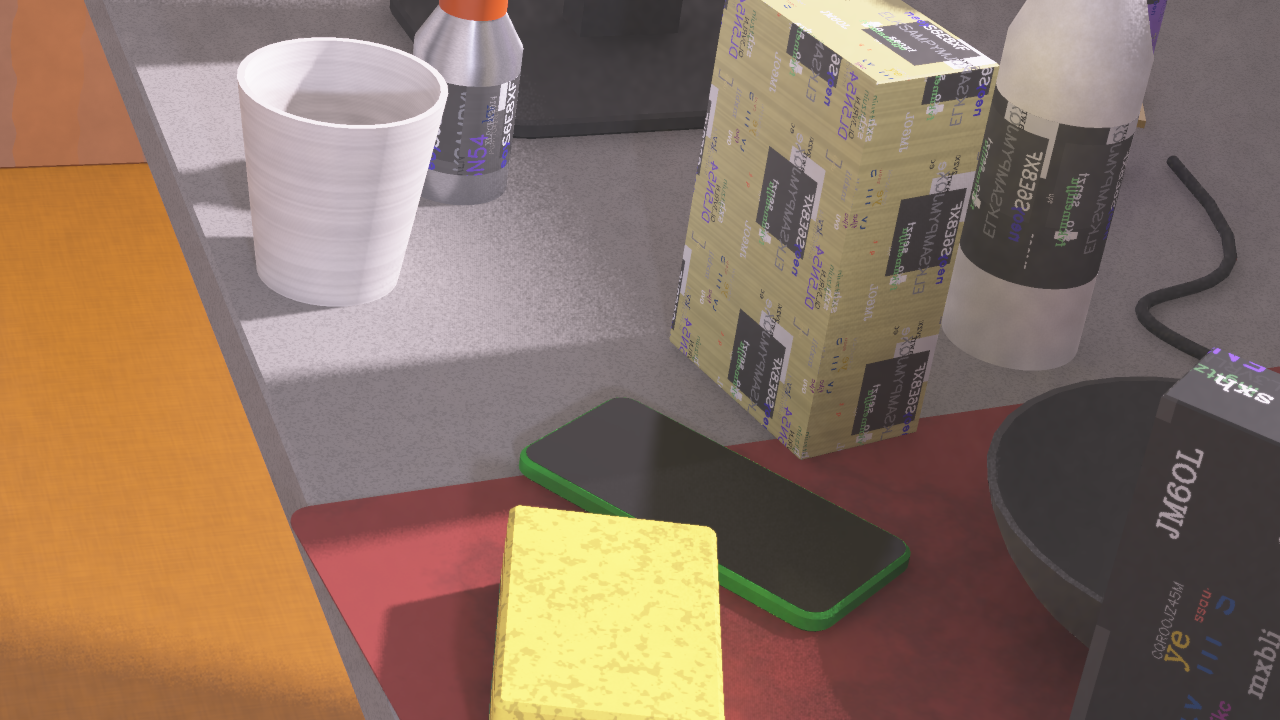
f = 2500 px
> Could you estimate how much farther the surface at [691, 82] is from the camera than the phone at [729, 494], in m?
Around 0.313 m.
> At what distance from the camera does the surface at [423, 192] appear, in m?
Around 1.122 m.
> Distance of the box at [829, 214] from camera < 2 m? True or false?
True.
